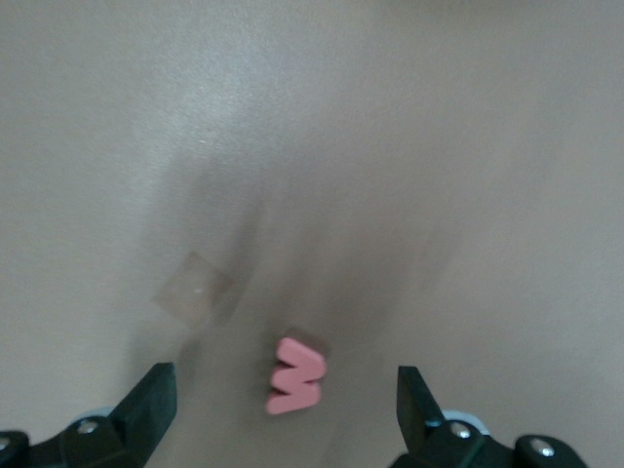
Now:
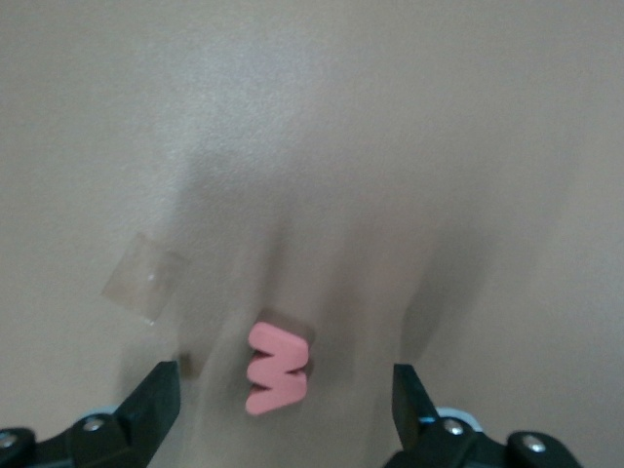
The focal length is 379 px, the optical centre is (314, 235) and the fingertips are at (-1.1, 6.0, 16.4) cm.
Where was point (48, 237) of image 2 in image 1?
[109, 244]
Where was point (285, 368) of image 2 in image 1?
[305, 378]
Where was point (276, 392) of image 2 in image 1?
[294, 397]
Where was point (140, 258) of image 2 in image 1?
[192, 274]
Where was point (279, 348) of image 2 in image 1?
[301, 361]
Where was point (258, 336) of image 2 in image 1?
[285, 350]
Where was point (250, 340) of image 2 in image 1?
[277, 353]
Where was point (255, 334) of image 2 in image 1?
[282, 348]
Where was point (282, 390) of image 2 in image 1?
[299, 396]
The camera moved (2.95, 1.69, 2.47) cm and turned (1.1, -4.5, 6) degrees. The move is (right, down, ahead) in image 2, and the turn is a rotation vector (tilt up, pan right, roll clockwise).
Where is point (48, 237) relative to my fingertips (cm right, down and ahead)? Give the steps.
Same point in image 1: (109, 244)
Lens distortion: small
Without the rotation = (109, 244) rotated by (-1.1, 4.5, -6) degrees = (148, 270)
Disparity in x = 148 - 48 = 100 px
Pixels from centre = 148 - 314 = -166 px
Depth = (focal length × move right - pixels from centre × move ahead) / disparity = (379 × 2.95 - (-166) × 2.47) / 100 = (1118.05 - (-410.02)) / 100 = 1528.07 / 100 = 15.3 cm
Right of the camera ≈ -10.9 cm
Down from the camera ≈ 0.1 cm
From the fingertips = (right, down, depth) - fingertips = (-10.9, 0.1, 15.3) - (-1.1, 6.0, 16.4) = (-9.8, -5.9, -1.1) cm
Would closing now pinch that exact spot? no
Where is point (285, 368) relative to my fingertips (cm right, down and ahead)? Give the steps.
Same point in image 1: (305, 378)
Lens distortion: small
Without the rotation = (305, 378) rotated by (-1.1, 4.5, -6) degrees = (350, 385)
Disparity in x = 350 - 285 = 65 px
Pixels from centre = 350 - 314 = 36 px
Depth = (focal length × move right - pixels from centre × move ahead) / disparity = (379 × 2.95 - 36 × 2.47) / 65 = (1118.05 - 88.92) / 65 = 1029.13 / 65 = 15.8 cm
Right of the camera = (x - centre x) × depth / focal length = (285 - 314) × 15.8 / 379 = -1.2 cm
Down from the camera = (y - centre y) × depth / focal length = (368 - 235) × 15.8 / 379 = 5.5 cm
From the fingertips = (right, down, depth) - fingertips = (-1.2, 5.5, 15.8) - (-1.1, 6.0, 16.4) = (-0.1, -0.5, -0.6) cm
Would closing now pinch that exact spot? yes
